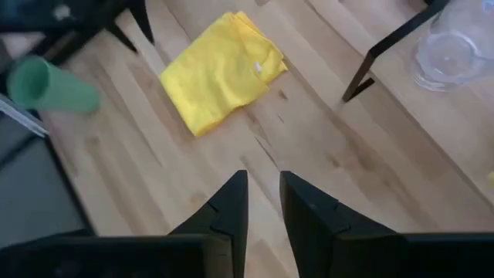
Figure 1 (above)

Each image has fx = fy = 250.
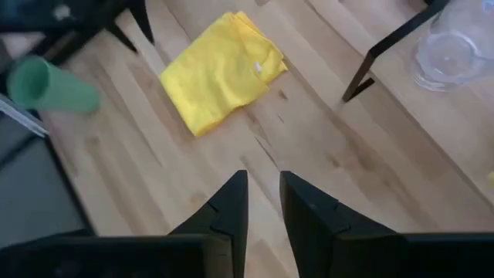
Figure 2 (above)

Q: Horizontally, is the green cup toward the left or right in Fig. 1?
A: Left.
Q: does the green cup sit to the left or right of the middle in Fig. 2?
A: Left.
